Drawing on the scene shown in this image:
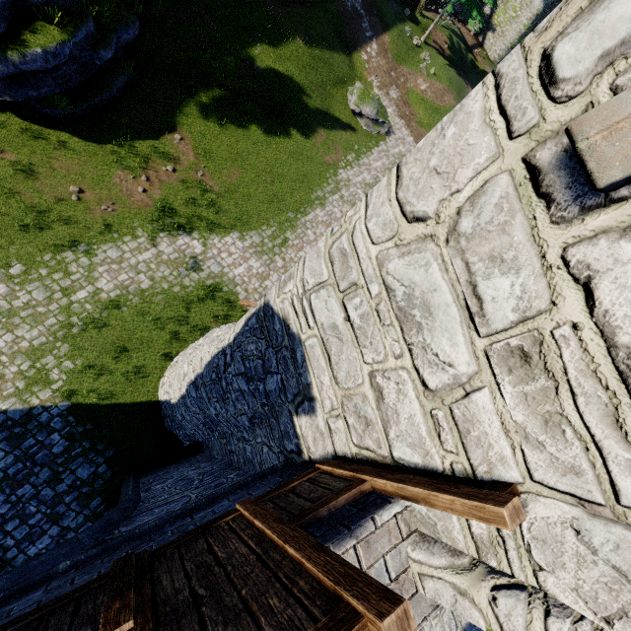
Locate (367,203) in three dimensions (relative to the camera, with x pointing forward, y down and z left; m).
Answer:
(2.81, -1.00, -0.46)

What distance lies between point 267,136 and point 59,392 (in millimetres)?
15952

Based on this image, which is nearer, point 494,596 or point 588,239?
point 588,239

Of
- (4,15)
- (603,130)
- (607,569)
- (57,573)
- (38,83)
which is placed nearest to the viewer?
(603,130)

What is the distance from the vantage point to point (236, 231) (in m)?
15.4

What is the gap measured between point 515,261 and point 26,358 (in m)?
13.7

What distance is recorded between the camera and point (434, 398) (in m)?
2.45

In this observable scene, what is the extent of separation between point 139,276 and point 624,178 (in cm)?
1415

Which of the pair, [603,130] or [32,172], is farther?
[32,172]

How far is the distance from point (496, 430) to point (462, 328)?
692 mm

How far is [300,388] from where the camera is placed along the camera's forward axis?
14.3 ft

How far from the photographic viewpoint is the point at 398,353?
106 inches

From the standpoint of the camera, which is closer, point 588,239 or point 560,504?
point 588,239

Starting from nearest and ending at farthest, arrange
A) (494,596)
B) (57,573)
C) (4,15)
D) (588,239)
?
(588,239)
(494,596)
(57,573)
(4,15)

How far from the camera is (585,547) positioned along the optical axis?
1.75m

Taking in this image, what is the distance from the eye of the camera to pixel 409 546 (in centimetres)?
274

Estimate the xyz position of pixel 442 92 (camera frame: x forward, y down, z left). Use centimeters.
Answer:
(2812, -1991, -1129)

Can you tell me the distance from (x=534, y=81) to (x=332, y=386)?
3.01 m

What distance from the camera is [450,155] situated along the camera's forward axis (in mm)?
2021

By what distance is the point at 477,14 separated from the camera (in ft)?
85.5

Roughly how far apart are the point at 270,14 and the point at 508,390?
25.5 meters

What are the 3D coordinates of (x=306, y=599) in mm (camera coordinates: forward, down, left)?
(1585, 1429, 47)

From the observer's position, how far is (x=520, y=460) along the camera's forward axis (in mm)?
1974
